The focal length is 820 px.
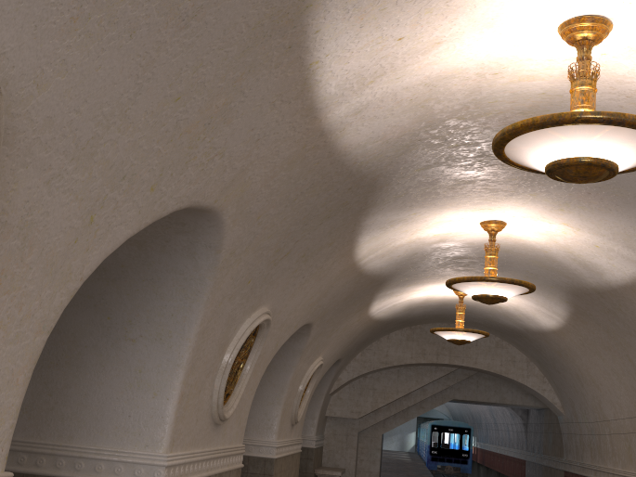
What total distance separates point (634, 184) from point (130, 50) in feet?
17.4

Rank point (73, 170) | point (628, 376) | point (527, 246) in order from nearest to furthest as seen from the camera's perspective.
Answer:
point (73, 170), point (527, 246), point (628, 376)

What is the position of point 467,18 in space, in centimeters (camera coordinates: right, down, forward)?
(85, -125, 470)

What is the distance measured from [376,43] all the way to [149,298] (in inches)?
111

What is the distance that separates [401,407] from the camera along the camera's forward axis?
20147 mm

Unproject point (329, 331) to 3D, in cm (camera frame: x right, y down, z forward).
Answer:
(17, 147, 1294)

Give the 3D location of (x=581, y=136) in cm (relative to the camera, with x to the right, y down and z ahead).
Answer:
(140, -54, 443)

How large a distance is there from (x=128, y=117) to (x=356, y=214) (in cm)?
447

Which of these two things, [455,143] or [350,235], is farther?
[350,235]

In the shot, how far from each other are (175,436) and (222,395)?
43.2 inches

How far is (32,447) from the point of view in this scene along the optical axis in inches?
256

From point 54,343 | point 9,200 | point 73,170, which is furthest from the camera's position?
point 54,343

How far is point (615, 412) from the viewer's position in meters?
14.0

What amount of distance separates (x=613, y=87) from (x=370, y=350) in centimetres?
1373

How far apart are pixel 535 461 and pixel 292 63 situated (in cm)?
2039

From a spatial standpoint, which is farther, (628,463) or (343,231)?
(628,463)

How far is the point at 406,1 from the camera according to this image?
4.33 meters

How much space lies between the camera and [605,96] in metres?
5.84

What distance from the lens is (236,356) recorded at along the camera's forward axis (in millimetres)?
8049

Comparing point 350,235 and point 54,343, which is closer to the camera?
point 54,343

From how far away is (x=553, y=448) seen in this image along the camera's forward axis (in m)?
20.2

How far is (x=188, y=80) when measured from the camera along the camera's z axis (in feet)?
12.5

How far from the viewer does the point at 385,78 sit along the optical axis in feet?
17.0
